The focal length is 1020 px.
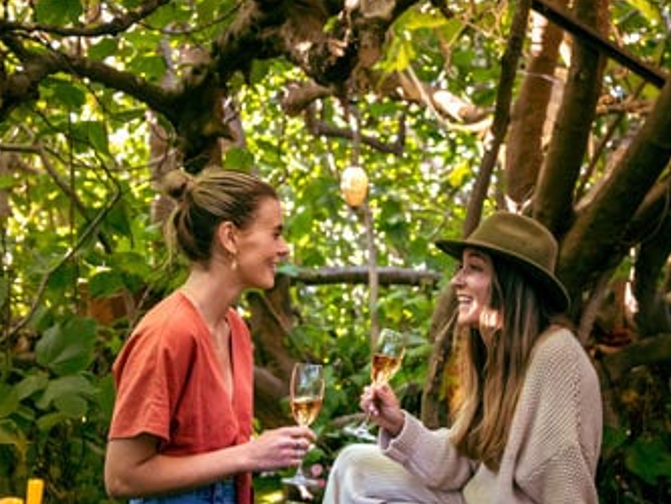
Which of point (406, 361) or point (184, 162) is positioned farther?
point (406, 361)

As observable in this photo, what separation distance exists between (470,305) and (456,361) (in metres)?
0.97

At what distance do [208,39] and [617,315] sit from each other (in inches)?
87.1

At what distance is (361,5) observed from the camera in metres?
3.09

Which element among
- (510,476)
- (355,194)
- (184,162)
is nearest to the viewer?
(510,476)

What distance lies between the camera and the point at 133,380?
2161mm

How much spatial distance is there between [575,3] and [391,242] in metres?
3.46

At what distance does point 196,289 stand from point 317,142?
560cm

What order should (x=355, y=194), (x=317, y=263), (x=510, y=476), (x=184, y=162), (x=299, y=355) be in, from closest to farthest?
(x=510, y=476), (x=184, y=162), (x=355, y=194), (x=299, y=355), (x=317, y=263)

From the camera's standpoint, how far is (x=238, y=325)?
252cm

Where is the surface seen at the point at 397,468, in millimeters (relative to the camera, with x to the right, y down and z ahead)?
(187, 648, 3012)

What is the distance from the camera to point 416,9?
4.60 meters

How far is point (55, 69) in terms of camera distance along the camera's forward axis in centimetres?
329

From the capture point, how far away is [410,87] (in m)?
5.97

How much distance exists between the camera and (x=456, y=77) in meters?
6.79

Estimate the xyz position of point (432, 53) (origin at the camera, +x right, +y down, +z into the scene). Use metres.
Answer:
(0.61, -1.25, 6.50)

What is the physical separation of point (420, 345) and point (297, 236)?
214cm

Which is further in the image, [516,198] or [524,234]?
[516,198]

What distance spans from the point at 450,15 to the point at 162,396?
2.30m

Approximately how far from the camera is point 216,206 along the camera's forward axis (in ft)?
7.87

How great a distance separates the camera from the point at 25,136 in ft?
18.7

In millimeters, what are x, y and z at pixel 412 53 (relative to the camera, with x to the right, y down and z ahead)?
(369, -948, 4949)

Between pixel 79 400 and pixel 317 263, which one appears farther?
pixel 317 263
